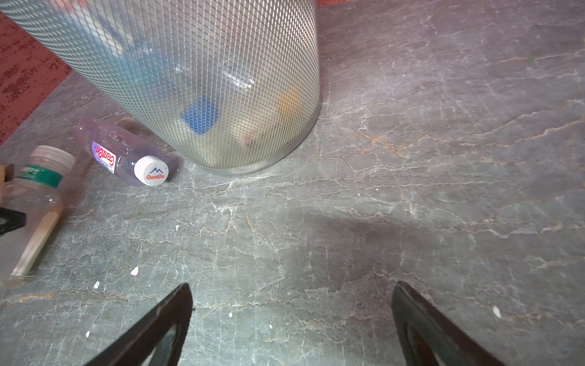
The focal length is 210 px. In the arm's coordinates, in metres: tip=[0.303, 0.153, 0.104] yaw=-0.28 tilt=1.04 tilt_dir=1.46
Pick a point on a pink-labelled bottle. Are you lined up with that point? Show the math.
Pink-labelled bottle: pixel (126, 155)
Going straight down, the gripper lands at: (317, 302)
Gap right in the picture ≈ -0.209 m
Gap up in the picture ≈ 0.143 m
Picture right, in the arm's axes = (cos(yaw), sin(yaw)) = (cos(-0.28), sin(-0.28)) = (0.961, -0.276)
Picture up, in the arm's axes = (-sin(yaw), cos(yaw)) = (0.276, 0.961)
Move = gap right × picture right + gap up × picture up = -0.209 × (0.961, -0.276) + 0.143 × (0.276, 0.961) = (-0.161, 0.195) m
Target = tip + move = (0.303, 0.153) + (-0.161, 0.195) = (0.142, 0.348) m
Distance to move = √((-0.161)² + 0.195²) = 0.253 m
Lined up (within 0.02 m)? 0.253 ≥ 0.02, so no
